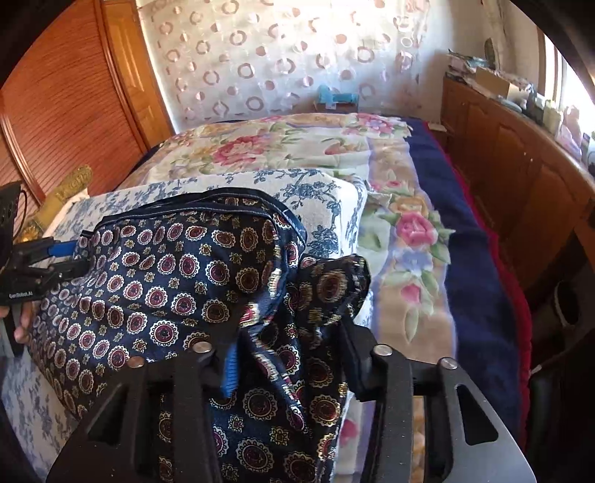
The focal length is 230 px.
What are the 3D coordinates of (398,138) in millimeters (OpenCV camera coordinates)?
(437, -446, 793)

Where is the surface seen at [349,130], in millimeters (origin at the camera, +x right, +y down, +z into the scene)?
(242, -499, 872)

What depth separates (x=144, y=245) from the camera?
16.0cm

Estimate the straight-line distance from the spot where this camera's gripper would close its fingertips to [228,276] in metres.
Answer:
0.045

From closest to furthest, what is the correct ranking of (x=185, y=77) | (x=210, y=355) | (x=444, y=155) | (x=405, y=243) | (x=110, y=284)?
(x=210, y=355) < (x=110, y=284) < (x=405, y=243) < (x=444, y=155) < (x=185, y=77)

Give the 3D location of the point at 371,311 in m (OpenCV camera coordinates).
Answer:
(0.139, 0.117, 0.372)

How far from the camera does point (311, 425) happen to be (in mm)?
79

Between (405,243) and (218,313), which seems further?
(405,243)

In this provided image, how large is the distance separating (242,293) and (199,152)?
104.3 centimetres

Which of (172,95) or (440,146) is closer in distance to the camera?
(440,146)

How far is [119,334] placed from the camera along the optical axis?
0.109 m

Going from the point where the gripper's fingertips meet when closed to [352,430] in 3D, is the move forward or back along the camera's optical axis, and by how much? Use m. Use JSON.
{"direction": "forward", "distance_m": 0.118}

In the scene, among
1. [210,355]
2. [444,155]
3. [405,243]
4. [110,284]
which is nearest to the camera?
[210,355]

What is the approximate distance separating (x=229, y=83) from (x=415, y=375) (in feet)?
6.750

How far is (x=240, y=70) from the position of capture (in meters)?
1.375

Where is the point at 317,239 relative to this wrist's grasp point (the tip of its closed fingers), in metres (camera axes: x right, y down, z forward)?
(0.015, -0.040, 0.023)

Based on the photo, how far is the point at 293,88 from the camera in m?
1.476

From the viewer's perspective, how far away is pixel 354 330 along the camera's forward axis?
87 millimetres

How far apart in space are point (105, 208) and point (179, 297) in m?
0.257

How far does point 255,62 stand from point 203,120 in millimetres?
745

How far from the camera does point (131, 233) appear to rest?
0.545 feet

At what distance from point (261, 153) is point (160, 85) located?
5.556 ft

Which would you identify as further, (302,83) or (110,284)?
(302,83)

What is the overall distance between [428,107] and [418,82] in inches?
9.13

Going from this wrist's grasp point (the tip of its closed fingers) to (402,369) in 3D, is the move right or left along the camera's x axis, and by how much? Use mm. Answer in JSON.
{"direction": "right", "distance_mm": 35}

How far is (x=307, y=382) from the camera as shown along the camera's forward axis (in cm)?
9.2

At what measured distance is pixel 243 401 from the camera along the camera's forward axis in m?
0.089
